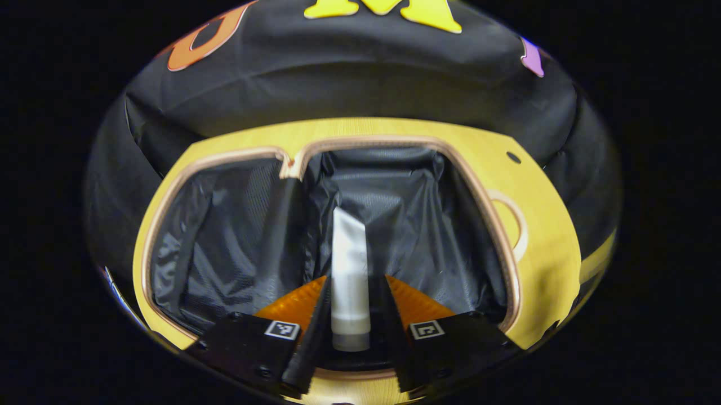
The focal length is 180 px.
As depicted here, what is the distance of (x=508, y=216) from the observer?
24.0cm

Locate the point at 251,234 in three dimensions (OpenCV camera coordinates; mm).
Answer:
(-116, 36, 164)

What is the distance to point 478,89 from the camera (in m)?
0.278

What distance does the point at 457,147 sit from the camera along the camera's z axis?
33.6 cm

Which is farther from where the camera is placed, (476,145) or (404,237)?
(476,145)

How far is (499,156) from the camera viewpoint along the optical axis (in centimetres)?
33.6

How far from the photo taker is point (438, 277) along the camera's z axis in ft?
0.573

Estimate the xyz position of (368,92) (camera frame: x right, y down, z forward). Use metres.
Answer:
(0.019, -0.278, 0.317)

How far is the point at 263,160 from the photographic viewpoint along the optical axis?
0.216m

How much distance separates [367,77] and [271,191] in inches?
12.62

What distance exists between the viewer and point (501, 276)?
12.6 centimetres

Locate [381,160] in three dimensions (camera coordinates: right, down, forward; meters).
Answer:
(0.030, -0.071, 0.240)

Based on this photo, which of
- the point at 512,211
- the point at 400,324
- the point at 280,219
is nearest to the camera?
the point at 400,324

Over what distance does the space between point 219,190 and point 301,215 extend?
0.142 meters

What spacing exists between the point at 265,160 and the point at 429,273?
0.265 m

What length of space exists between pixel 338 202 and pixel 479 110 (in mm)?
471

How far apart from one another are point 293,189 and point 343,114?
0.296 meters

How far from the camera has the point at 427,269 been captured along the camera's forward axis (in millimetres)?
181

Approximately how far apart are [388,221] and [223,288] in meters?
0.210

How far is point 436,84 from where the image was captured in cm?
28.7

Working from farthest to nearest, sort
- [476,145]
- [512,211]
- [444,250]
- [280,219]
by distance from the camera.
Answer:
[476,145], [512,211], [444,250], [280,219]

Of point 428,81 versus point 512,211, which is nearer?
point 512,211

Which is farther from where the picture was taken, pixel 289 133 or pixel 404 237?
pixel 289 133
